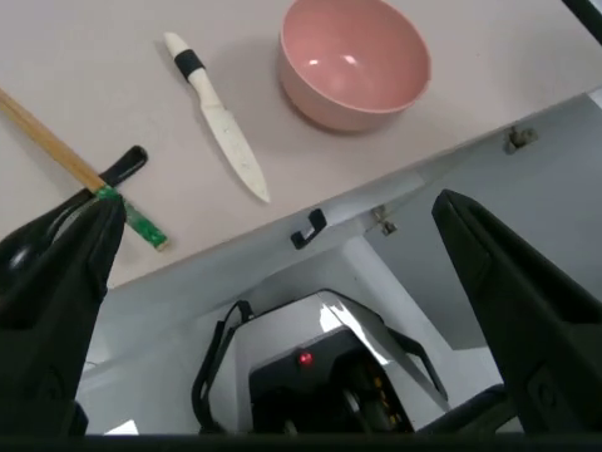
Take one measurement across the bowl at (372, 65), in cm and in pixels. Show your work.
Actual size: about 13.9 cm
Edges: (280, 65), (430, 65)
Apparent size = 430 - 280 = 150 px
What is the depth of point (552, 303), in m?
0.09
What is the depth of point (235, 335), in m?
0.94
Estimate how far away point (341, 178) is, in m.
0.41
